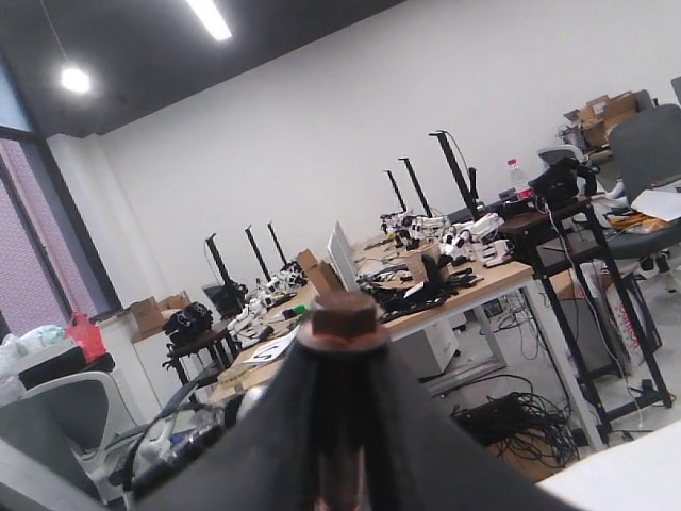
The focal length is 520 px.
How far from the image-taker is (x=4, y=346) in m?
3.12

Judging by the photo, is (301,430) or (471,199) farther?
(471,199)

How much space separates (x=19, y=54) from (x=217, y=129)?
1773 millimetres

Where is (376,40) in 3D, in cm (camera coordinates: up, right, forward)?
(175.3, 31.9, 482.9)

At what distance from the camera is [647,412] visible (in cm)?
199.9

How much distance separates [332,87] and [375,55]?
1.600 ft

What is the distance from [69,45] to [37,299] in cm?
221.7

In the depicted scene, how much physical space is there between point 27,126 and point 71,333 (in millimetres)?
2369

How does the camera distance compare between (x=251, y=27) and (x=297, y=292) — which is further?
(x=251, y=27)

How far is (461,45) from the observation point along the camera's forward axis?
15.429 ft

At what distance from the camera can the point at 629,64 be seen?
14.578ft

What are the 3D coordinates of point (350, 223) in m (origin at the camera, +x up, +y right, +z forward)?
(0.071, 0.085, 4.952)

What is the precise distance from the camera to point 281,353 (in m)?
2.00

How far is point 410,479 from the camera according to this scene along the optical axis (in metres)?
0.07

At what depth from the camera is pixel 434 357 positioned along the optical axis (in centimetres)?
303.7

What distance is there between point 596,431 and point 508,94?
3.48 meters

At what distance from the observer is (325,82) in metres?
4.92

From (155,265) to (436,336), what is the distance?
327.6 cm

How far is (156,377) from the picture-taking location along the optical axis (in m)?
4.52

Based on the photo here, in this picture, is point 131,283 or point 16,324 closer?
point 16,324

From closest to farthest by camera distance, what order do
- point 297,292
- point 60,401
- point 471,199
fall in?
point 471,199
point 60,401
point 297,292

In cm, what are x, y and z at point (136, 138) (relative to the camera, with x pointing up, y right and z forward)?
(90.9, -203.7, 519.3)

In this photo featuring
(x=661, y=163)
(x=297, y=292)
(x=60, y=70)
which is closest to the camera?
(x=661, y=163)
